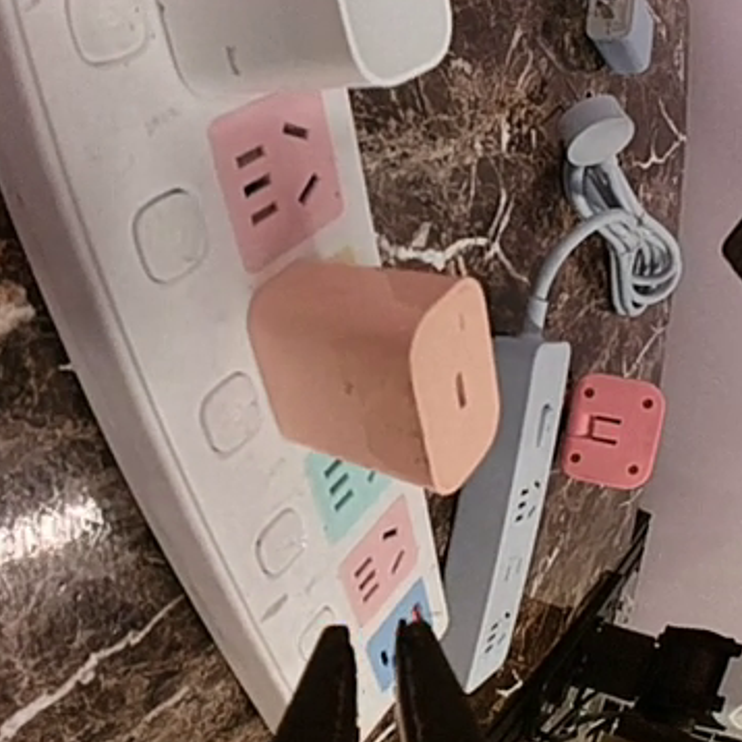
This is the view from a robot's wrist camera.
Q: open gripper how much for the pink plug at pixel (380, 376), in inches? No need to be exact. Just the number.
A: 2
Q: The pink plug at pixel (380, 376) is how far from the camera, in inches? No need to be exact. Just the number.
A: 5
